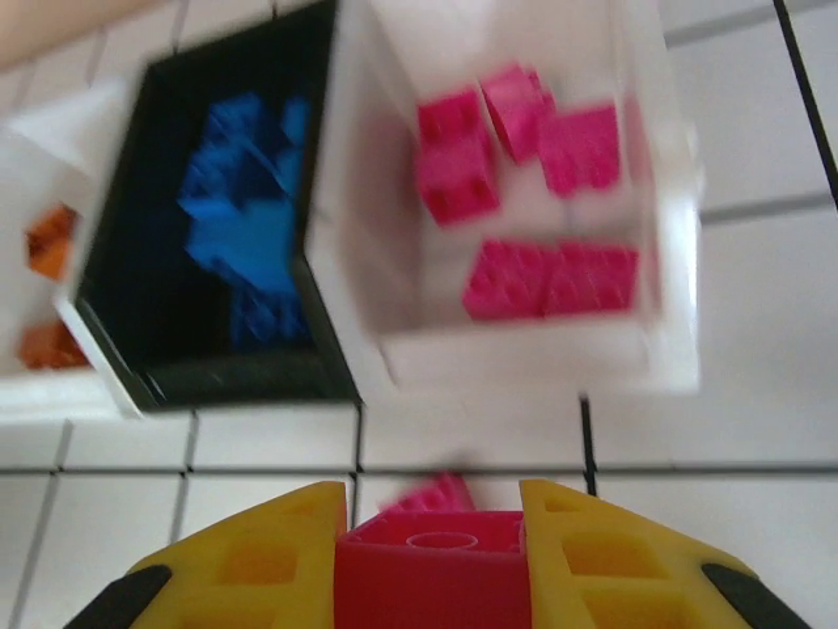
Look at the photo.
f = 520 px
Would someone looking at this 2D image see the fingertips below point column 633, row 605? no
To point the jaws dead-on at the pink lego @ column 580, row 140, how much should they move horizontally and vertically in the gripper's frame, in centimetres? right by 6.3 centimetres, up by 4.4 centimetres
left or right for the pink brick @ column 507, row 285 right
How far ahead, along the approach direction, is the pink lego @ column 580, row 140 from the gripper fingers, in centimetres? 15.1 centimetres
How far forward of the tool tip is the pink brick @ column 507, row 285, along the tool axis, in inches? 4.8 inches
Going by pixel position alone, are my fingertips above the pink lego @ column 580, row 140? no
